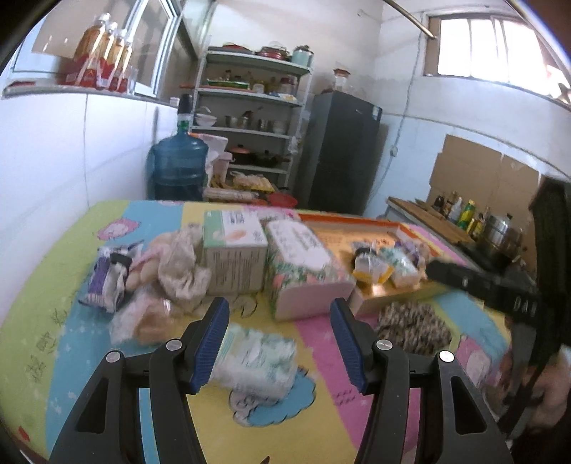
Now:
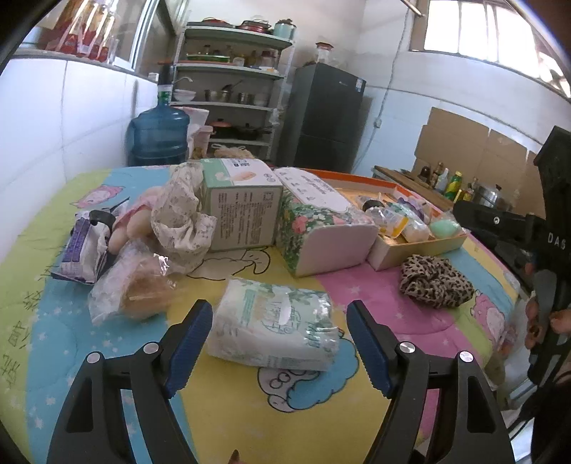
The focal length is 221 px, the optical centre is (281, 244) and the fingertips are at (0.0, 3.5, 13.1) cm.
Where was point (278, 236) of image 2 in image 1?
[266, 285]
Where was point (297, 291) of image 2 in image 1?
[267, 337]
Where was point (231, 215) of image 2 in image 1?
[224, 268]
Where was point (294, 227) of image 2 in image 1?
[274, 282]
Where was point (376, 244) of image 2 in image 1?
[353, 295]
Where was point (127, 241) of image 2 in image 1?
[140, 284]
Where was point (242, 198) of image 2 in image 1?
[233, 255]
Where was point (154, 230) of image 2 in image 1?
[160, 281]
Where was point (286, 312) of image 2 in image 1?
[255, 353]
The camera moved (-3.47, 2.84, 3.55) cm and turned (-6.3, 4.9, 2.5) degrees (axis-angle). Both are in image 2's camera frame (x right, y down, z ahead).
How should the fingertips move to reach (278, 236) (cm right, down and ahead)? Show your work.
Same point in image 1: (266, 285)
Lens distortion: small
Corrected for the turn = (266, 285) rotated by (6.3, -4.9, -2.5) degrees = (248, 262)
Shift in x = 248 - 278 = -30 px
Pixels from centre = 248 - 281 = -33 px
Depth = (focal length * move right - pixels from centre * move ahead) / shift = (221 * (-3.47) - (-33) * 3.55) / (-30) = (-766.87 - (-117.15)) / (-30) = -649.72 / (-30) = 21.7 cm
Right of the camera = (x - centre x) * depth / focal length = (278 - 281) * 21.7 / 221 = -0.3 cm
Down from the camera = (y - centre y) * depth / focal length = (236 - 244) * 21.7 / 221 = -0.8 cm
Offset = (right, down, depth) - fingertips = (-0.3, -0.8, 21.7) - (0.0, 3.5, 13.1) = (-0.3, -4.3, 8.6) cm
Is that point where the fingertips would close? no
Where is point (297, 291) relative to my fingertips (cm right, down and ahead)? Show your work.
Same point in image 1: (267, 337)
Lens distortion: small
Corrected for the turn = (267, 337) rotated by (6.3, -4.9, -2.5) degrees = (252, 311)
Shift in x = 252 - 297 = -45 px
Pixels from centre = 252 - 281 = -29 px
Depth = (focal length * move right - pixels from centre * move ahead) / shift = (221 * (-3.47) - (-29) * 3.55) / (-45) = (-766.87 - (-102.95)) / (-45) = -663.92 / (-45) = 14.8 cm
Right of the camera = (x - centre x) * depth / focal length = (297 - 281) * 14.8 / 221 = 1.1 cm
Down from the camera = (y - centre y) * depth / focal length = (291 - 244) * 14.8 / 221 = 3.1 cm
Offset = (right, down, depth) - fingertips = (1.1, 3.1, 14.8) - (0.0, 3.5, 13.1) = (1.1, -0.4, 1.7) cm
Is that point where the fingertips would close? no
